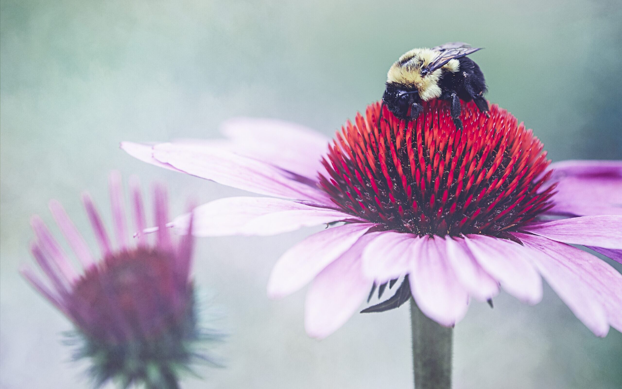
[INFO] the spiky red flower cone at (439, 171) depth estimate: 9.4 centimeters.
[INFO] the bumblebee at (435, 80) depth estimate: 10.4 centimeters.
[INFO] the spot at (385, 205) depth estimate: 9.5 centimeters.
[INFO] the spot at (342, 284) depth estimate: 7.8 centimeters.
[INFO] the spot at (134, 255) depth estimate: 9.0 centimeters.
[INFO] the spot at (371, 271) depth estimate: 7.4 centimeters.
